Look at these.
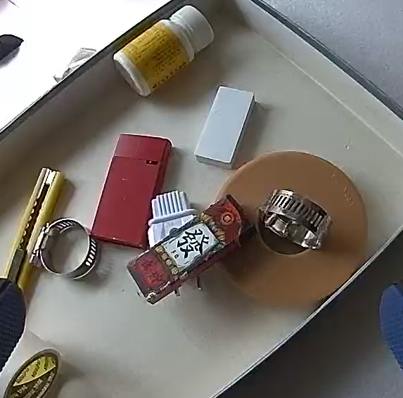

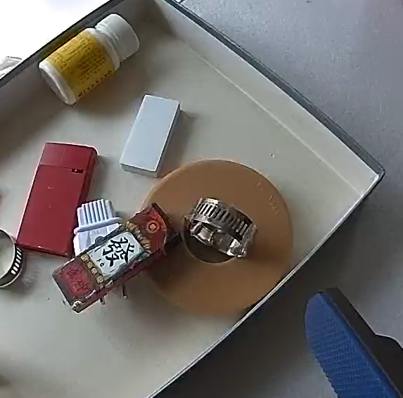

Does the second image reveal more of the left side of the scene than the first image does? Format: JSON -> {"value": "no"}
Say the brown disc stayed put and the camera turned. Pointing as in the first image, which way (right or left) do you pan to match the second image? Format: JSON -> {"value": "right"}
